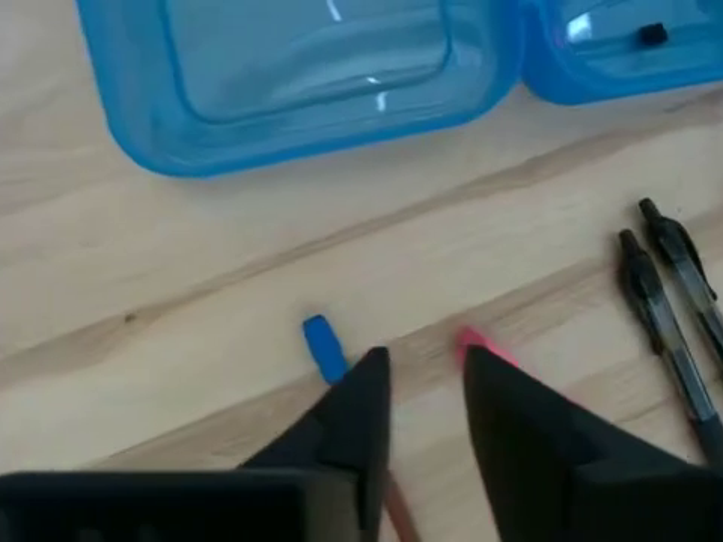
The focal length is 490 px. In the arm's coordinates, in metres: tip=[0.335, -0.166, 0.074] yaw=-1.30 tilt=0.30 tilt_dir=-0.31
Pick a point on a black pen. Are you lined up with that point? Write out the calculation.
Black pen: at (669, 238)
Spot straight below the gripper: (366, 304)
Error right in the picture ≈ 0.124 m
Error up in the picture ≈ 0.026 m
Picture right, in the arm's axes = (cos(yaw), sin(yaw)) = (cos(-1.30), sin(-1.30)) = (0.267, -0.964)
Picture up, in the arm's axes = (-sin(yaw), cos(yaw)) = (0.964, 0.267)
Move = error right × picture right + error up × picture up = 0.124 × (0.267, -0.964) + 0.026 × (0.964, 0.267) = (0.058, -0.113) m
Target = tip + move = (0.335, -0.166) + (0.058, -0.113) = (0.393, -0.279) m
Distance to move = √(0.058² + (-0.113)²) = 0.127 m
Lined up (within 0.02 m)? 0.127 ≥ 0.02, so no
